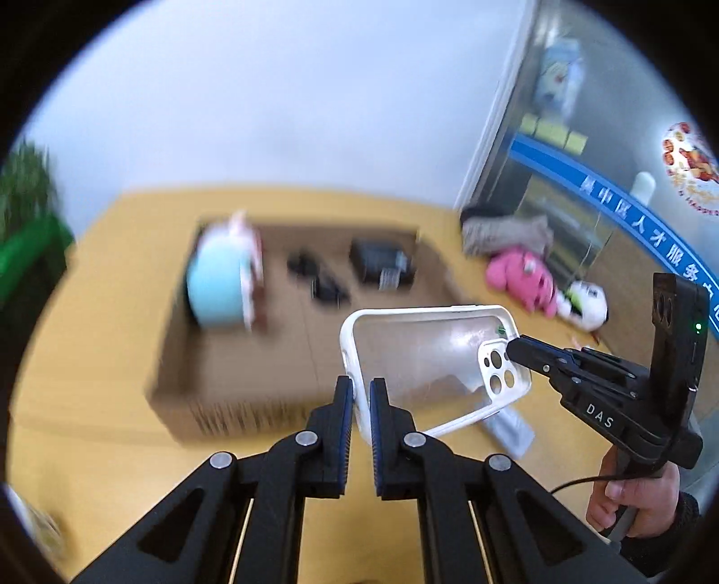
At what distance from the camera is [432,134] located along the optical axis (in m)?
0.79

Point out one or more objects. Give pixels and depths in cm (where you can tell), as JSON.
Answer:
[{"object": "open cardboard box", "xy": [252, 373], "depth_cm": 29.3}, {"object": "pink plush", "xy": [521, 279], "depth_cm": 57.9}, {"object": "small packet", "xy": [512, 429], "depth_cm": 31.2}, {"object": "grey cloth", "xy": [503, 234], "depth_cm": 67.1}, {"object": "white-rimmed clear phone case", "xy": [423, 360]}, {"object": "yellow table", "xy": [108, 279]}]

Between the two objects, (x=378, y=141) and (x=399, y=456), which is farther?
(x=378, y=141)

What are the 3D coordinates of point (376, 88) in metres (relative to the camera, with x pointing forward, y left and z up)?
(0.623, -0.050, 0.663)

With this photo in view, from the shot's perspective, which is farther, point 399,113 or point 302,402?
point 399,113

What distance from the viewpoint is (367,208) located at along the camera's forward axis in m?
0.79

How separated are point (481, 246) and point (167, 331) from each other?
743mm

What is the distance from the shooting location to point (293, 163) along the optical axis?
0.73 metres

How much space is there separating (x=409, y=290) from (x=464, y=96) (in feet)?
2.58

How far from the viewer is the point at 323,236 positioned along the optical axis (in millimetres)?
483

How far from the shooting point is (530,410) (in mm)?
369

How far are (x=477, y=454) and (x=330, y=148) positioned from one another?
84.6 centimetres

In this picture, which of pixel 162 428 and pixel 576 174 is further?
pixel 576 174

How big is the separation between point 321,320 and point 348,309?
0.05 metres

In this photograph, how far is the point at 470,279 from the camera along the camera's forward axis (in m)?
0.63

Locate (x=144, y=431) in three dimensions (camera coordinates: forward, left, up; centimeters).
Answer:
(20.9, 23.0, -12.8)

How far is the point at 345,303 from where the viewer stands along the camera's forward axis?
0.43 m

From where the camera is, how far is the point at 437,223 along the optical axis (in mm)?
858
